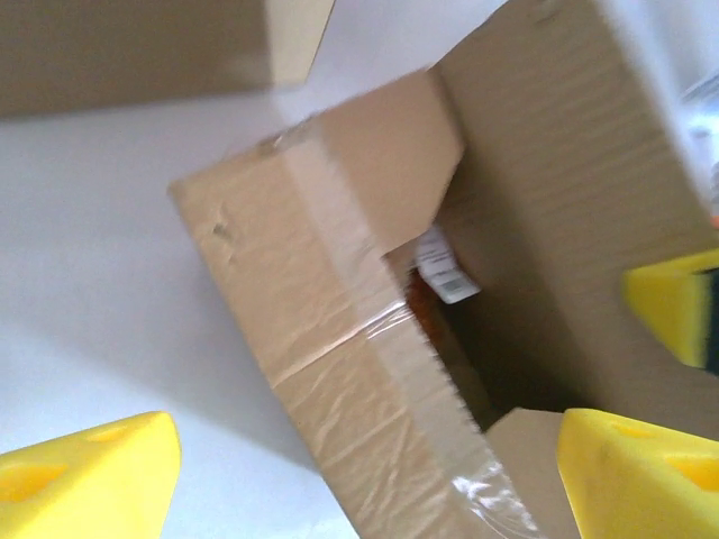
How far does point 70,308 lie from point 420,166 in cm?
25.5

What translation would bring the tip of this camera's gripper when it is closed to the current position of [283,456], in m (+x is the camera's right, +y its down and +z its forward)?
(-0.058, 0.104, 0.233)

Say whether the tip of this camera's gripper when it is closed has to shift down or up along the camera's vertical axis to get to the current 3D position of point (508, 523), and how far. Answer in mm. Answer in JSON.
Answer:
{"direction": "down", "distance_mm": 67}

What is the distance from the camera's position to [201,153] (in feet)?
1.125

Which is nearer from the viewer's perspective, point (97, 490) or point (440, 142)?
point (97, 490)

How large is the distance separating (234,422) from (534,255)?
23.7 cm

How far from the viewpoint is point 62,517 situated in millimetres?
60

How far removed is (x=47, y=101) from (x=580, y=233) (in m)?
0.336

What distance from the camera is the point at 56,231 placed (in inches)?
11.89

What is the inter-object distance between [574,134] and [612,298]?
2.86 inches

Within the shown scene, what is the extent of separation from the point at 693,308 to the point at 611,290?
0.041m

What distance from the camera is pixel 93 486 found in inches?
2.63

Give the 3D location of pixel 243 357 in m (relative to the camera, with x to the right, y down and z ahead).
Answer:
(-0.087, 0.066, 0.329)

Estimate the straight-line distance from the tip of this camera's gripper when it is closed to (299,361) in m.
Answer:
0.075

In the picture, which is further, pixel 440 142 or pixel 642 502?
pixel 440 142

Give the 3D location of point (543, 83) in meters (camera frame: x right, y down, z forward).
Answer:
(0.073, -0.074, 0.176)

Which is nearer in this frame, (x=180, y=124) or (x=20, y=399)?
(x=20, y=399)

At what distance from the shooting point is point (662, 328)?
0.538ft

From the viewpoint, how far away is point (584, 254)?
19.3 centimetres

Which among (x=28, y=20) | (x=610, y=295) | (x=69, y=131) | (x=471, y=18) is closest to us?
(x=610, y=295)

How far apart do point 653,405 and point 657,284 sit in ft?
0.230

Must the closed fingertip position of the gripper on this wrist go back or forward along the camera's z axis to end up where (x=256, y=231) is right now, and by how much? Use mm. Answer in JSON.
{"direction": "forward", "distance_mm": 75}

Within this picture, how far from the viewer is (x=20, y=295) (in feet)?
0.949

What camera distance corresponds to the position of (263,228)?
0.555 feet

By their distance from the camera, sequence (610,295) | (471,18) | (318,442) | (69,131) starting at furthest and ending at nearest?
(471,18) → (69,131) → (610,295) → (318,442)

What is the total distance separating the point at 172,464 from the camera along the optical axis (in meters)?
0.092

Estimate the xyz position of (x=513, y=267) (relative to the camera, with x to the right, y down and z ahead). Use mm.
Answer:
(81, -1, 233)
